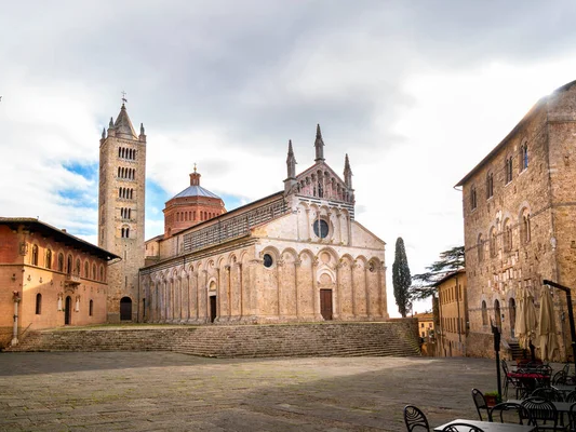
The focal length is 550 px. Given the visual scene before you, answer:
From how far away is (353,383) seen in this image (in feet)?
50.1

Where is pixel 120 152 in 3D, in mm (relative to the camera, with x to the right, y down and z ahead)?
(-18145, -6845, 58664)

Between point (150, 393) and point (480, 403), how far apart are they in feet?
26.2

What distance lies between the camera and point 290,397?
12605 mm

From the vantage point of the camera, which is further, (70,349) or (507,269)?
(70,349)

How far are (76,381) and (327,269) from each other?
2779 centimetres

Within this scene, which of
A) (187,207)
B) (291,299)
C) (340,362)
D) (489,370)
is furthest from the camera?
(187,207)

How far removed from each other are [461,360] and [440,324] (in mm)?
23041

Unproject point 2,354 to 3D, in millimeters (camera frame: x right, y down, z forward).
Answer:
(-15335, 7465, 28982)

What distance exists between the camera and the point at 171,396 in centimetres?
1275

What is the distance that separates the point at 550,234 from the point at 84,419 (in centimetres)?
1645

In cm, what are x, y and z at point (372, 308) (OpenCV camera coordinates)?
(670, 735, 4349)

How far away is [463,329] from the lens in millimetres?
35872

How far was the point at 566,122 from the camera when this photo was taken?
19.9 metres

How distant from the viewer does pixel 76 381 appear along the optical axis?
1594cm

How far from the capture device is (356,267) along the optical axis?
43466 millimetres

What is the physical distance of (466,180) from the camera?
31.3 metres

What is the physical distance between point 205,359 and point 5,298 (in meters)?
14.9

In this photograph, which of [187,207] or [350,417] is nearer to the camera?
[350,417]

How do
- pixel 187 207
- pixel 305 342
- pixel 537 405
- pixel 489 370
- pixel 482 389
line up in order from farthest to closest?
pixel 187 207
pixel 305 342
pixel 489 370
pixel 482 389
pixel 537 405

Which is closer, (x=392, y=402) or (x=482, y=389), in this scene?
(x=392, y=402)

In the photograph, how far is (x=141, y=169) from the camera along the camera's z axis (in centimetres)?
5943

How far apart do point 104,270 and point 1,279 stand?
18.5 m
